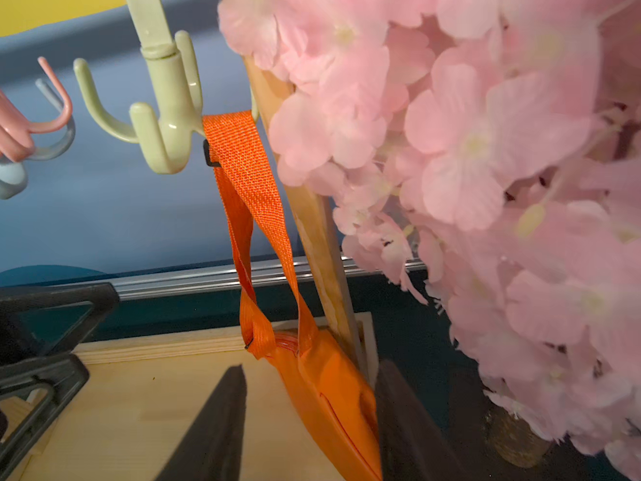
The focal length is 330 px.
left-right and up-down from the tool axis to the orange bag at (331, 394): Right by 18 millimetres, down by 142 millimetres
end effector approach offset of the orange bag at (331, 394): 98 millimetres
